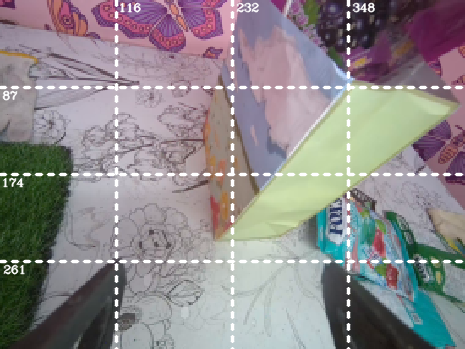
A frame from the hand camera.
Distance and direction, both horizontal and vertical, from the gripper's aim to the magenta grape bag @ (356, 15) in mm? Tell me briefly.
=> Go 108 mm to the right and 99 mm up.
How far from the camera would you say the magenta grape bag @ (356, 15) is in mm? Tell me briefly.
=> Roughly 178 mm.
